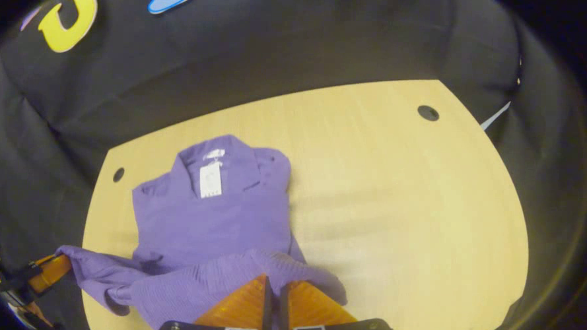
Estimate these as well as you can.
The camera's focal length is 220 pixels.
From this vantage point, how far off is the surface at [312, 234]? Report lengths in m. 0.330
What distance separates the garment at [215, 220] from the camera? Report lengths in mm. 352
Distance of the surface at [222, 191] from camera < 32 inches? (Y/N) Y.
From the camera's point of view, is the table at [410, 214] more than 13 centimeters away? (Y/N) Y.
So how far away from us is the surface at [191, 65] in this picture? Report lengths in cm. 43.4
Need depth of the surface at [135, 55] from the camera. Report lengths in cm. 35.9
